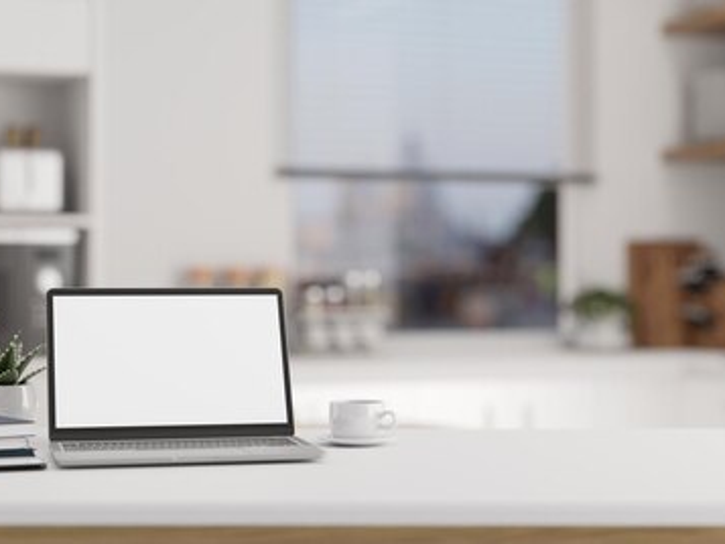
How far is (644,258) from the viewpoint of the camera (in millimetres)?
6052

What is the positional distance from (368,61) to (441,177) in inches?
18.9

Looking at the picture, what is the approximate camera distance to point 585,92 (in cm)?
605

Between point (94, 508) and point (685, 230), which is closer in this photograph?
point (94, 508)

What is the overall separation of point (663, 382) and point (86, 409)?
10.6 ft

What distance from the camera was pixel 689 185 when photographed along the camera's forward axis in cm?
614

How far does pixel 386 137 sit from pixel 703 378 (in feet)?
4.57

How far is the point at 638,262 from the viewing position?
6.05 metres

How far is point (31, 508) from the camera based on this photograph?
2079 millimetres

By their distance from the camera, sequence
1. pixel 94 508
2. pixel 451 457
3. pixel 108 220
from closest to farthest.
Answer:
pixel 94 508 → pixel 451 457 → pixel 108 220

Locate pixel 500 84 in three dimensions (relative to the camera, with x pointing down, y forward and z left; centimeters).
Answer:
(-67, 599, -50)

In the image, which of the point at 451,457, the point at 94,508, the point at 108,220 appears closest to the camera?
the point at 94,508

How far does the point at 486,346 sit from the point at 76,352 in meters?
3.49

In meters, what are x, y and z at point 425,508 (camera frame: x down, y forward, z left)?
(0.30, 2.09, -0.08)

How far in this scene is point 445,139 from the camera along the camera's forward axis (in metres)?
5.93

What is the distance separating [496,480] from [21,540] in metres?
0.63

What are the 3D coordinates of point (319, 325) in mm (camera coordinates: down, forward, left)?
(177, 5507, 140)

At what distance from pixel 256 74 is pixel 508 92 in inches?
38.0

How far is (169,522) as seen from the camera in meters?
2.08

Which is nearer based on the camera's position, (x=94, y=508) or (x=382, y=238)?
(x=94, y=508)

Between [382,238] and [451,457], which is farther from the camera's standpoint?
[382,238]

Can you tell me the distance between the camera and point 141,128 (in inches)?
215

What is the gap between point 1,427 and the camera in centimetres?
244
